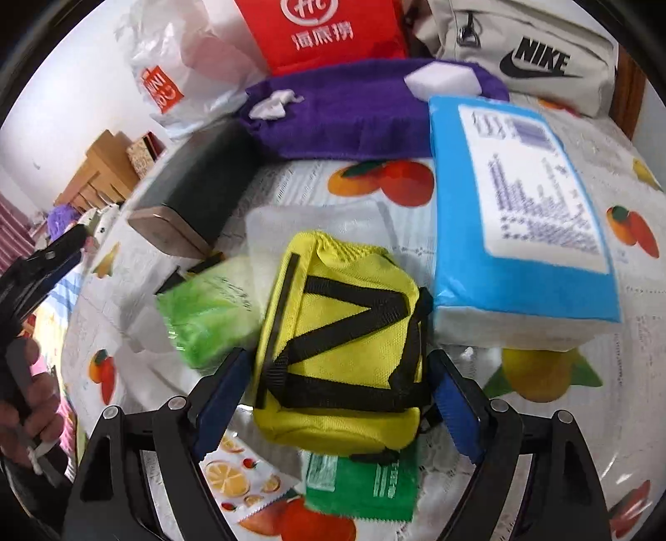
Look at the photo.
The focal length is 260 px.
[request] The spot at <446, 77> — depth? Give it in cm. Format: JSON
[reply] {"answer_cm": 16}
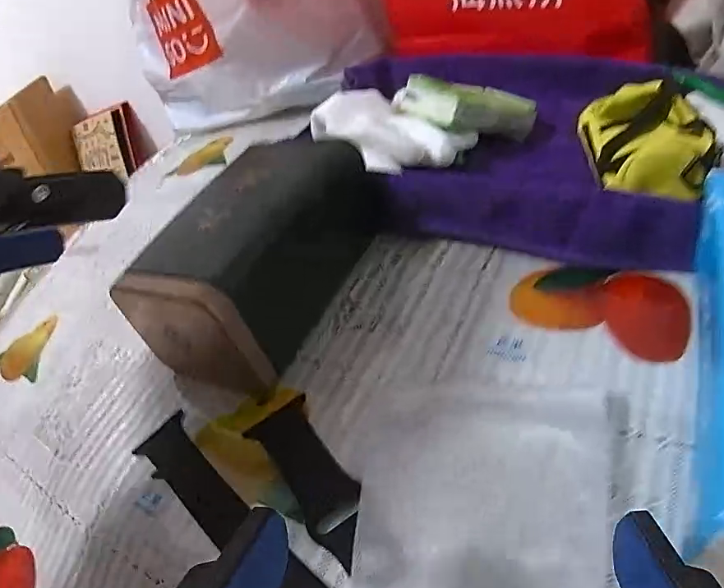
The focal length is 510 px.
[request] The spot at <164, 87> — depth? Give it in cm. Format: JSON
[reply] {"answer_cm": 49}
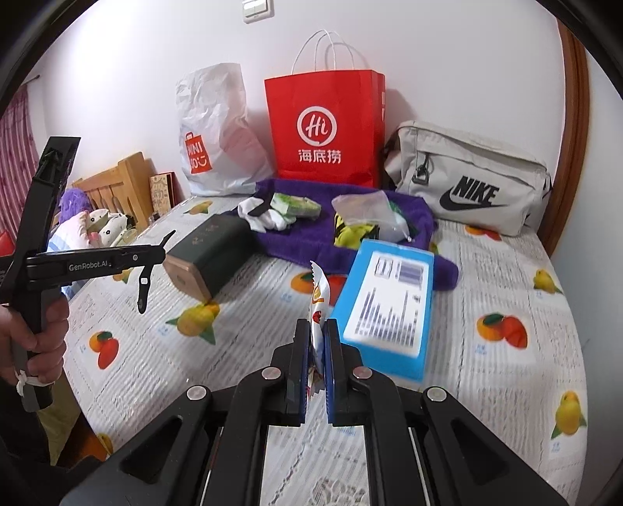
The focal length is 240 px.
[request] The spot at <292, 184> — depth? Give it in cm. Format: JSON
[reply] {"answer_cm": 50}
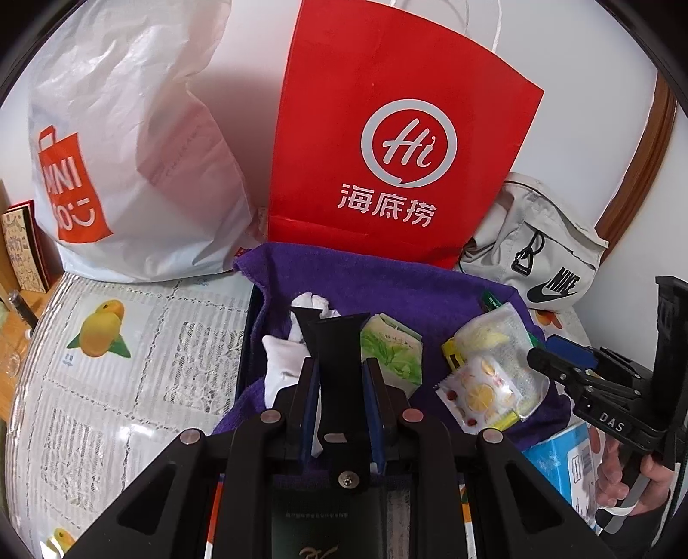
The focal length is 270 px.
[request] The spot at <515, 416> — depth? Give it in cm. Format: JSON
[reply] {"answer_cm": 18}
